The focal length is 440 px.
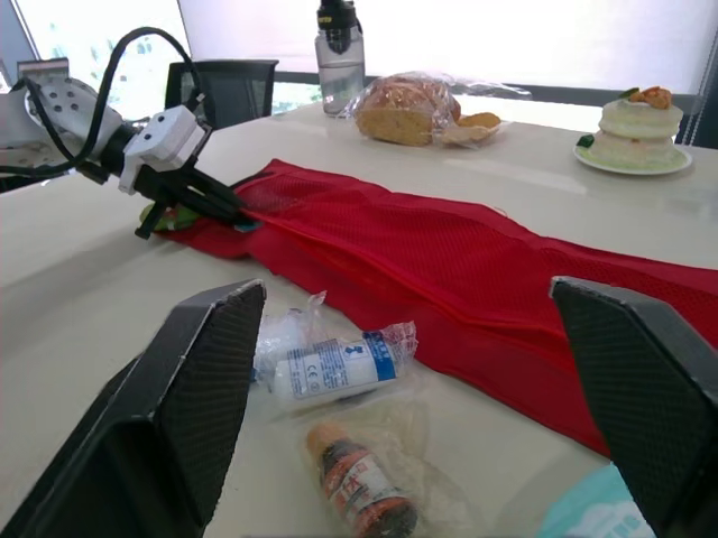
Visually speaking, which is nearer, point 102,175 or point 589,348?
point 589,348

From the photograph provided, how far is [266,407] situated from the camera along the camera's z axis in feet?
0.826

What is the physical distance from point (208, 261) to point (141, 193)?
85mm

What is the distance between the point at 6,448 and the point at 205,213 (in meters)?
0.245

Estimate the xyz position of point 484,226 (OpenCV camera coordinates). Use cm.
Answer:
(10.3, -3.7, 37.1)

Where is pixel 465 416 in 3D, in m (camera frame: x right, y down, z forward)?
(0.055, 0.079, 0.236)

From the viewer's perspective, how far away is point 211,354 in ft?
0.236

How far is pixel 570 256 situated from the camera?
332mm

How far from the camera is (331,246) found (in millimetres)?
366

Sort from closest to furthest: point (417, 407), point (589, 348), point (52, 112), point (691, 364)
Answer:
point (691, 364)
point (589, 348)
point (417, 407)
point (52, 112)

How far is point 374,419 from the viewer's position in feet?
0.777

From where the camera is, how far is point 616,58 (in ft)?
2.389

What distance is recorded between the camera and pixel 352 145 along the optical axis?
64.7cm

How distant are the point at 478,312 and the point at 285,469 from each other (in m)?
0.153

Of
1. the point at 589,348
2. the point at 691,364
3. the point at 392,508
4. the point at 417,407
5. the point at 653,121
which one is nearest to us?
the point at 691,364

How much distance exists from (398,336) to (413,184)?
0.280 m

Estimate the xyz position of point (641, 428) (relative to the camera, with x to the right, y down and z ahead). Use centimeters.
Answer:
(4.5, 2.6, 7.1)

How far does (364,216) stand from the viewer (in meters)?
0.408

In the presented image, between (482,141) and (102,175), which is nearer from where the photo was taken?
(102,175)

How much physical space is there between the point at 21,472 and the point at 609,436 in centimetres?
28.1

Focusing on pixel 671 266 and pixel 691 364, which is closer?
pixel 691 364

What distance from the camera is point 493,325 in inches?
10.80

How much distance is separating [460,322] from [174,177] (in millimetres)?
280
